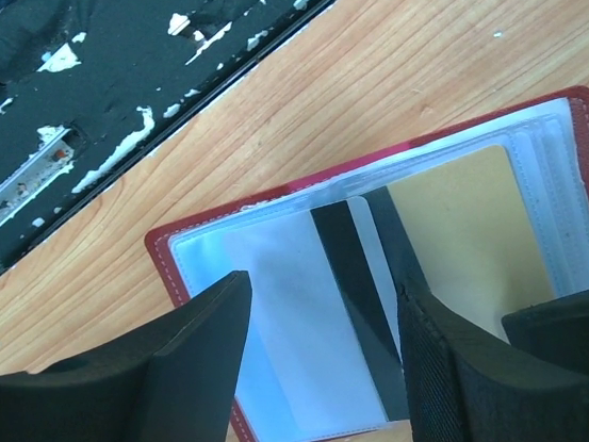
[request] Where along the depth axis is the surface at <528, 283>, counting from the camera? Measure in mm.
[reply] ~140 mm.
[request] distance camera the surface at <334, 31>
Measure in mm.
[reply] ~146 mm.
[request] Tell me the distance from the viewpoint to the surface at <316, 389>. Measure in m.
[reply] ~0.171 m.
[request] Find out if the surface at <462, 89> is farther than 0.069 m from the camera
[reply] Yes.
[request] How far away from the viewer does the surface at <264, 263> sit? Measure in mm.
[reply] ~162 mm.
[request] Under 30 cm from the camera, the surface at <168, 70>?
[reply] Yes.
